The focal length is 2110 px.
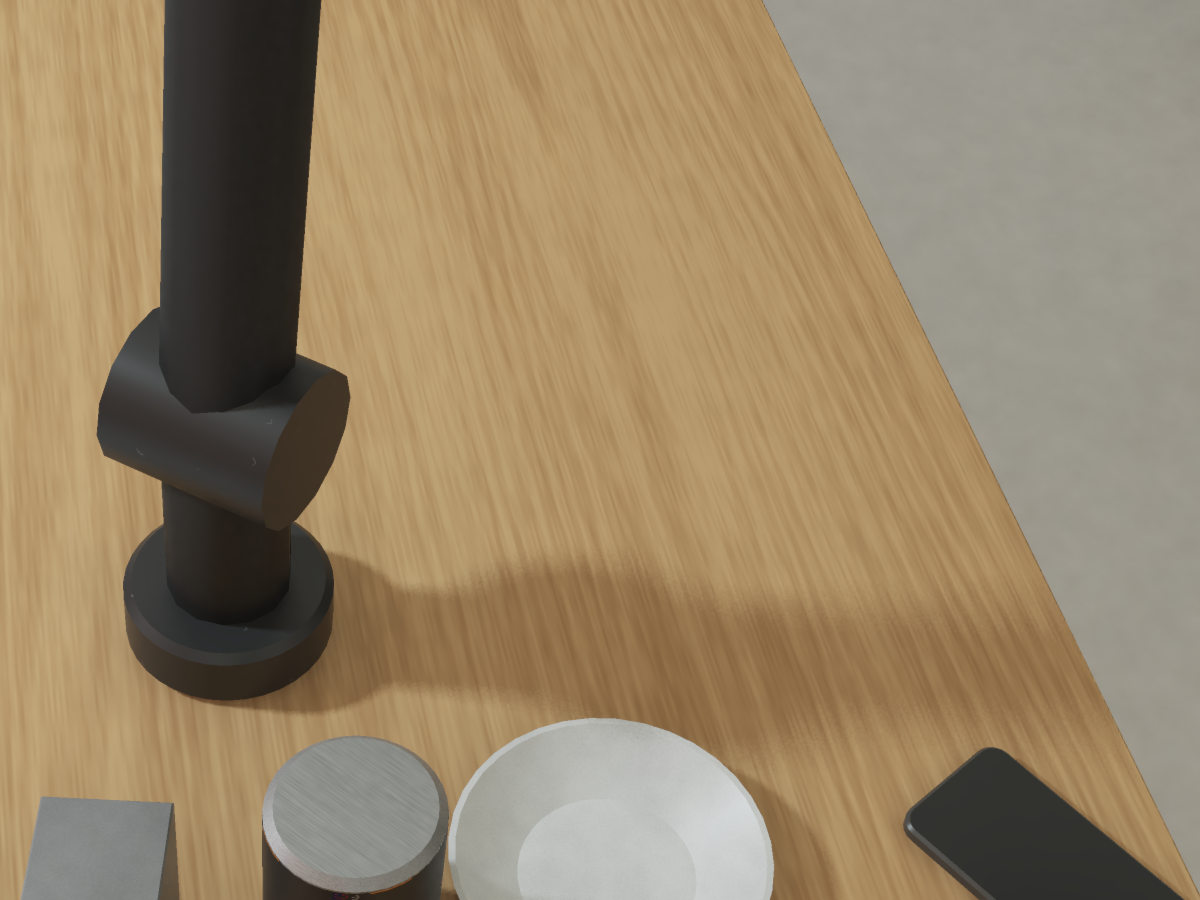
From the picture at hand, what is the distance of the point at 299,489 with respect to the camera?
92.6 cm

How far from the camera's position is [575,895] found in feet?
3.091

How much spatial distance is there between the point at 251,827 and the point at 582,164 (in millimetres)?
517

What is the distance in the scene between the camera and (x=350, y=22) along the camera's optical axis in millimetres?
1380

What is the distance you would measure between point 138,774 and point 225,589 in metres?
0.093

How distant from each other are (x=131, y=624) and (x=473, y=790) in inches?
7.18

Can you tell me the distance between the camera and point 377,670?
1.021m

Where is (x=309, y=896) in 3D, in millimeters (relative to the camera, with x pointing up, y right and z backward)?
(-174, -113, -822)

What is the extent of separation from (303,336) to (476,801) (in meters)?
0.332

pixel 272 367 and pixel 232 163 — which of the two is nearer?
pixel 232 163

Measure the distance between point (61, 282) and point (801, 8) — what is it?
2.082 meters

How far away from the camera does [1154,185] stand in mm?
2899

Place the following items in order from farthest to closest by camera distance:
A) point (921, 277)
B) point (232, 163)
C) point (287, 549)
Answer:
point (921, 277)
point (287, 549)
point (232, 163)

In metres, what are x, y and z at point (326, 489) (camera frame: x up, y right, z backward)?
(-0.021, -0.142, -1.097)

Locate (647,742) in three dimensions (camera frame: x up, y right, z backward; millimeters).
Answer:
(-137, 22, -985)

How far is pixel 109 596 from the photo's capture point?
1033 millimetres

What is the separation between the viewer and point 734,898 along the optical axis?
0.938m

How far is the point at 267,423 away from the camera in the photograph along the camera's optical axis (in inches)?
34.73

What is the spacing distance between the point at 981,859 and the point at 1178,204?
6.774 ft

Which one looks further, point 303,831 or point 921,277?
point 921,277

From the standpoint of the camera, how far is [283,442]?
886 mm

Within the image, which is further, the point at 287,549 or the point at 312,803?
the point at 287,549

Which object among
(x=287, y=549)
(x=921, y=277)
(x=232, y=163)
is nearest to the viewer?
(x=232, y=163)
